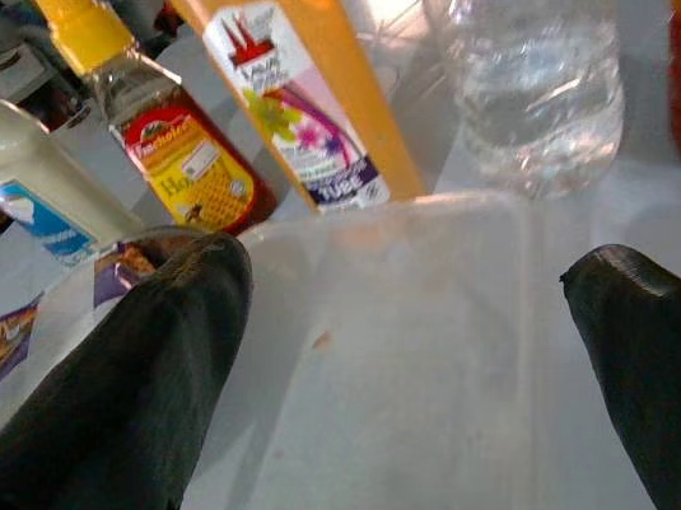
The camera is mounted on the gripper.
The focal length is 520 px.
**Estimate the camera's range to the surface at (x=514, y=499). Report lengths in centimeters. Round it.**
About 14 centimeters.

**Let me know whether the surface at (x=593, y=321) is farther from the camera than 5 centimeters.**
Yes.

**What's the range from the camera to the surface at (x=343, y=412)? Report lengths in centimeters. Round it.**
About 18 centimeters.

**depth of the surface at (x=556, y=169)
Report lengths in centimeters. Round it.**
About 20 centimeters.

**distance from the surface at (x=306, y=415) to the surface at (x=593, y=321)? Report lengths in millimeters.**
About 127 millimeters.

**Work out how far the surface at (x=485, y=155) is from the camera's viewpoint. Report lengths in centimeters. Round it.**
About 22 centimeters.

